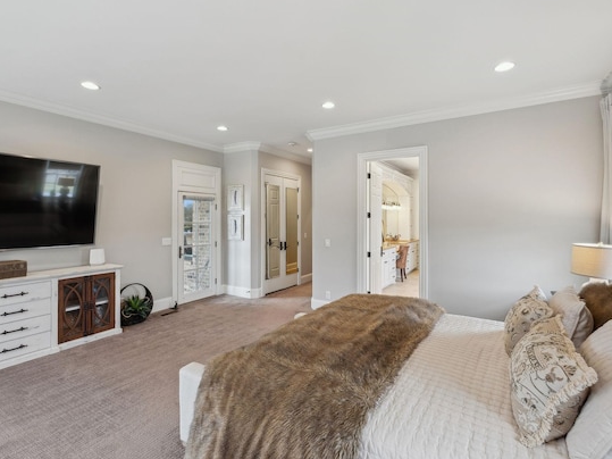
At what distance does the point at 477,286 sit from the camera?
378 cm

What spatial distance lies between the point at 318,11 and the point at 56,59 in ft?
7.52

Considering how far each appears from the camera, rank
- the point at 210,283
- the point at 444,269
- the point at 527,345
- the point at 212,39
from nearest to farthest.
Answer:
the point at 527,345
the point at 212,39
the point at 444,269
the point at 210,283

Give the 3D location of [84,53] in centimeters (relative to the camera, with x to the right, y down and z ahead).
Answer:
(-183, -145, 259)

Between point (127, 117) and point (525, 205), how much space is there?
5034 mm

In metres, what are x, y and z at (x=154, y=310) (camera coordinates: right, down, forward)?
(-2.33, 1.26, 4.84)

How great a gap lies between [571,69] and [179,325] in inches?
202

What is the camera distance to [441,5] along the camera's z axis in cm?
202

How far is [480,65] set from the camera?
278 centimetres

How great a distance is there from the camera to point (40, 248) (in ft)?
11.8

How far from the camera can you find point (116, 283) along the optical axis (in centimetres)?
396

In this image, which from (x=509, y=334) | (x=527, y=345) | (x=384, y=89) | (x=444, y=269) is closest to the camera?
(x=527, y=345)

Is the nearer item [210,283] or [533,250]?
[533,250]

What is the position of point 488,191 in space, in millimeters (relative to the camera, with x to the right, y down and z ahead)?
(2148, -445, 3715)

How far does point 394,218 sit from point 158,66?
6822 millimetres

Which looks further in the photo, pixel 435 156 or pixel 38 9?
pixel 435 156

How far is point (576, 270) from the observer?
2624 millimetres

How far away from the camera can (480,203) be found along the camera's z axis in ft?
12.3

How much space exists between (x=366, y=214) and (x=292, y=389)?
10.9 ft

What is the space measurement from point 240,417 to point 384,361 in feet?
2.55

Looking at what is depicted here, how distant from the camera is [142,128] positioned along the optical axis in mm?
4595

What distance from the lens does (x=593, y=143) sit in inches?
128
